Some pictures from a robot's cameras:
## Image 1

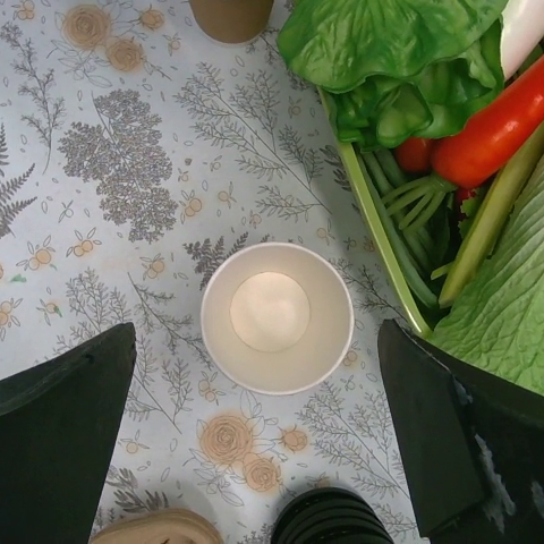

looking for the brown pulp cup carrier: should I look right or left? left
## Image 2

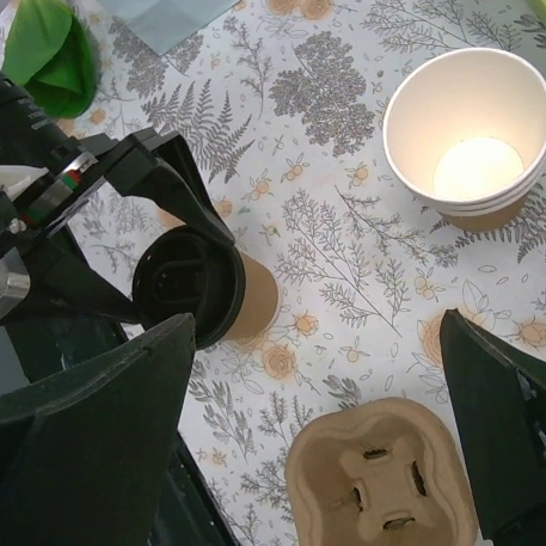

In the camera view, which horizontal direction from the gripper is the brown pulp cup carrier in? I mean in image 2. right
